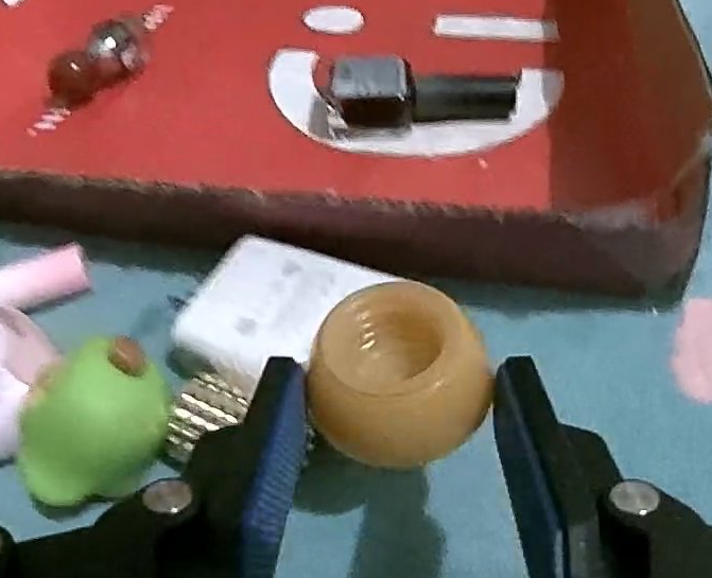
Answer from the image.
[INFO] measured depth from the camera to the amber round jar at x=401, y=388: 11.4 centimetres
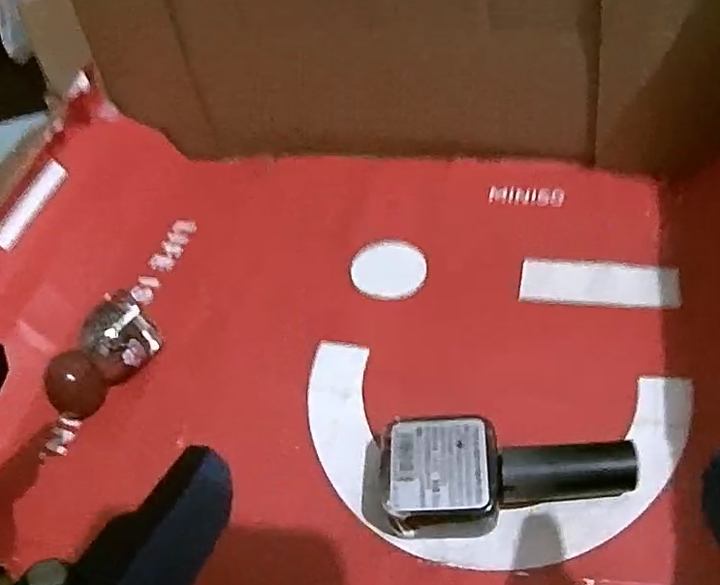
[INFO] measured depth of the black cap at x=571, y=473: 15.9 centimetres
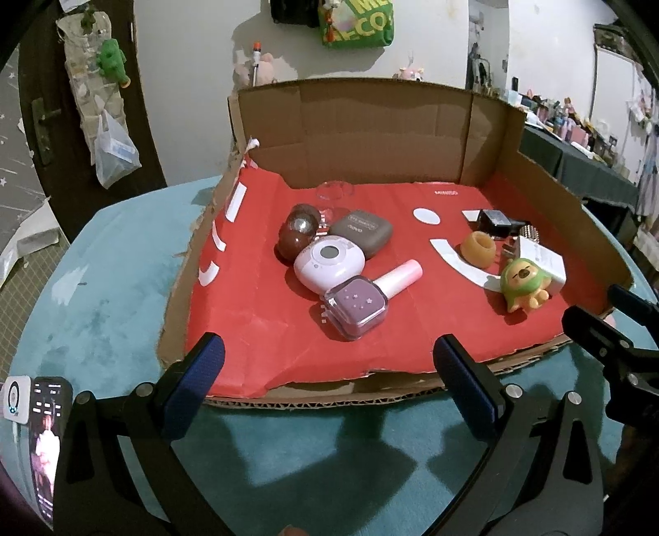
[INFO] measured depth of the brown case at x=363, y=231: 21.5 centimetres
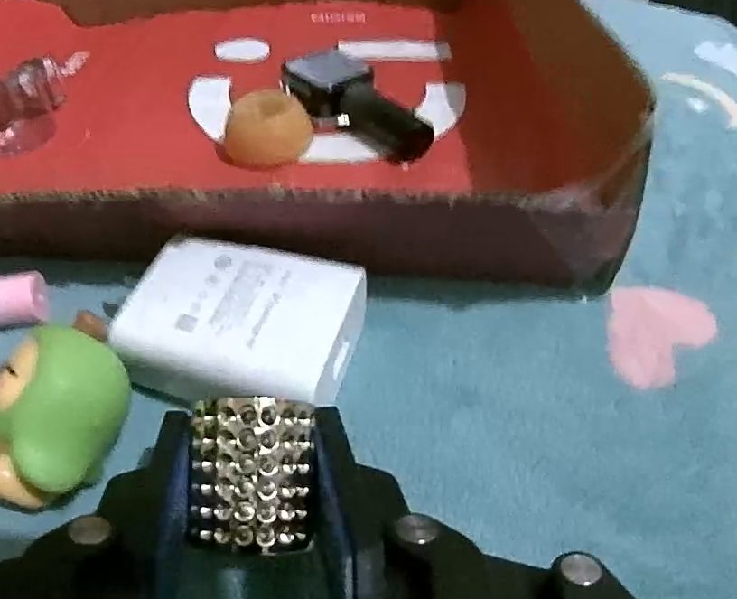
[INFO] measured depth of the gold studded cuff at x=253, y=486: 10.0 centimetres
